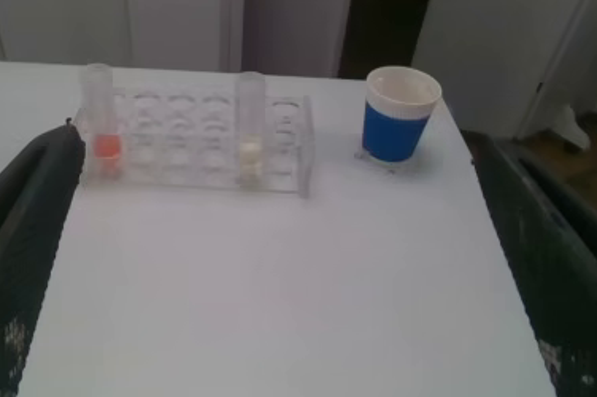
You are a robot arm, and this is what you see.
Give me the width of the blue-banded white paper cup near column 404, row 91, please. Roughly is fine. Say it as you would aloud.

Sixty-two millimetres.

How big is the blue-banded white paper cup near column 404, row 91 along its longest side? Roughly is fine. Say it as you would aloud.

One hundred three millimetres.

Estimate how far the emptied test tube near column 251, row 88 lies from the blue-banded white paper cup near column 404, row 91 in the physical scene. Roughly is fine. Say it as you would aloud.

One hundred seventy-eight millimetres.

